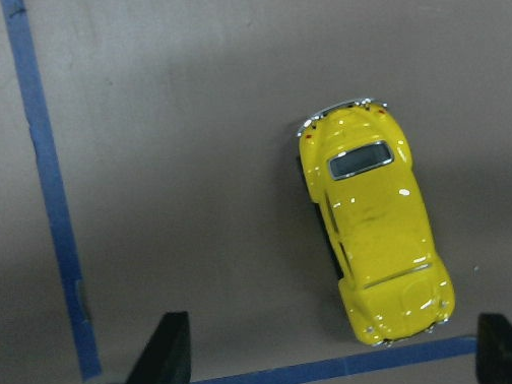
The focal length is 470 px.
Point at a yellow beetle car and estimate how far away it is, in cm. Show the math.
Location: (396, 291)
Edges: (337, 103), (411, 335)
Apparent span = √((411 − 337)² + (335 − 103)²) = 244 px
True span ≈ 10.5 cm
Distance = focal length × true span / apparent span = 470 × 10.5 / 244 = 20.2 cm
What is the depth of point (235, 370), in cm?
22.5
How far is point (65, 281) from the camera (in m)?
0.218
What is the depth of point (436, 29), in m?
0.211
